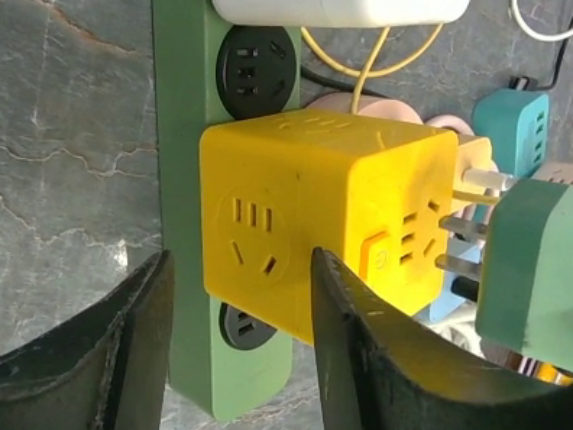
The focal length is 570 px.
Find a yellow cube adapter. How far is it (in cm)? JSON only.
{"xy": [294, 183], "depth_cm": 15.4}
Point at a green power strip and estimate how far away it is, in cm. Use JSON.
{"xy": [220, 378], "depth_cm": 21.7}
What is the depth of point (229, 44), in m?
0.18
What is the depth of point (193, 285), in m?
0.21
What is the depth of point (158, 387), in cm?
12.3
